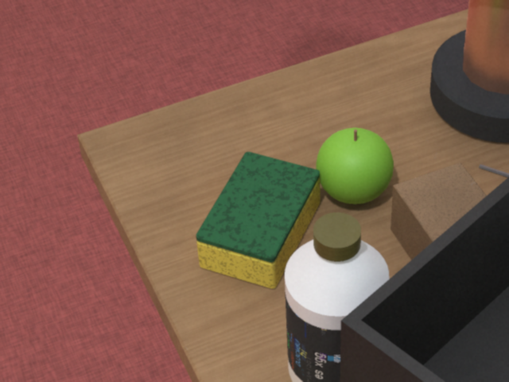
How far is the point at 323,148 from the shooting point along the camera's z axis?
944 millimetres

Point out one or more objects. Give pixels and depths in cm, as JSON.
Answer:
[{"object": "sponge", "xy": [258, 219], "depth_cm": 90.6}]

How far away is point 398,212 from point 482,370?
0.14 m

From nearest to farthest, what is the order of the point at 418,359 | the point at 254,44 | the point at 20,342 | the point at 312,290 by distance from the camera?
1. the point at 312,290
2. the point at 418,359
3. the point at 20,342
4. the point at 254,44

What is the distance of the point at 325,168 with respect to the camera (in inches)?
36.82

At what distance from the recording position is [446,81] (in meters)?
1.01

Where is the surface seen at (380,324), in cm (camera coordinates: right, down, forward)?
(7.9, 8.4, 75.8)

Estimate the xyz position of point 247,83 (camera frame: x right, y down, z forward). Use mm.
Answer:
(-6, -96, 1071)

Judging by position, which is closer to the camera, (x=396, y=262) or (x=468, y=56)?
(x=396, y=262)

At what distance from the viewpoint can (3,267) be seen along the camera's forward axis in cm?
193.3

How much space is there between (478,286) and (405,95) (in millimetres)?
253

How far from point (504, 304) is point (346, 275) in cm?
18.1

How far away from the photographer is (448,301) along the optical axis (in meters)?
0.82

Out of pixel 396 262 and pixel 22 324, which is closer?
pixel 396 262

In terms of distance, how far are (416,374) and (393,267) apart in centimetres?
21.9

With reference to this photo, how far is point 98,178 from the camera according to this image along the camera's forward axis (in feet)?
3.29

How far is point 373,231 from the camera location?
94.2cm

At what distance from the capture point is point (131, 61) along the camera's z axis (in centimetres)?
227.3
